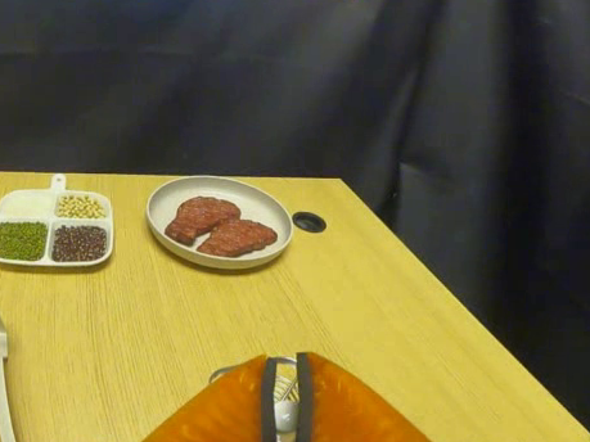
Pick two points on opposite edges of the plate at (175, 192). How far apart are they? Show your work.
Actual size ≈ 19.9 cm
Opposite edges: (147, 202), (288, 242)
Size in pixels = √((288 - 147)² + (242 - 202)²) = 147 px
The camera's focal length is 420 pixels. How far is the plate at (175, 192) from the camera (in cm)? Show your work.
Distance from the camera = focal length · actual size / size in pixels = 420 · 19.9 / 147 = 56.9 cm
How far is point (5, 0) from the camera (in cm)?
50.2
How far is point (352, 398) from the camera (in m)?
0.106
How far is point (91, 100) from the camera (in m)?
0.687
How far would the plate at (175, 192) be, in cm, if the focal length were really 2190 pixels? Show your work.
Distance from the camera = focal length · actual size / size in pixels = 2190 · 19.9 / 147 = 296.5 cm
